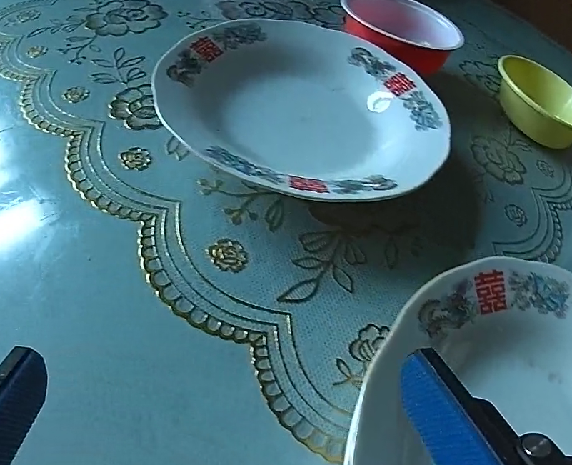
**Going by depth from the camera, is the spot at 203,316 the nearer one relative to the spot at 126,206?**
Yes.

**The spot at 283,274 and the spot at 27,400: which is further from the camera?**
The spot at 283,274.

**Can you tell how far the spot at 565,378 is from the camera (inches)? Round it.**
Roughly 8 in.

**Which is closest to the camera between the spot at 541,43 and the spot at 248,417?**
The spot at 248,417.

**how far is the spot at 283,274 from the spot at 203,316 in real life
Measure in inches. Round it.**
Roughly 2 in.

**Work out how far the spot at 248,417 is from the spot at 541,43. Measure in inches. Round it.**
Roughly 27 in.

